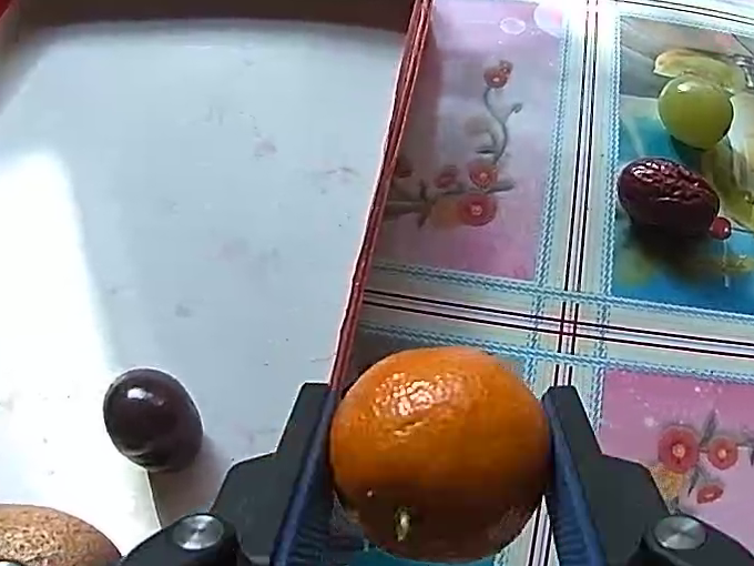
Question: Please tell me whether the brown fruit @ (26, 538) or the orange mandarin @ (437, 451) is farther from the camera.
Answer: The brown fruit is the farther one.

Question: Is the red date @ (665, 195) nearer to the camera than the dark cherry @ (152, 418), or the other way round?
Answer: That's the dark cherry.

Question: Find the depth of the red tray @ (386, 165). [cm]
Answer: The depth is 18.3 cm.

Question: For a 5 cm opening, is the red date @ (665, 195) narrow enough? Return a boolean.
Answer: true

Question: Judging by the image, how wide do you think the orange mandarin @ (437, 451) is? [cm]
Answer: 3.4 cm, roughly.

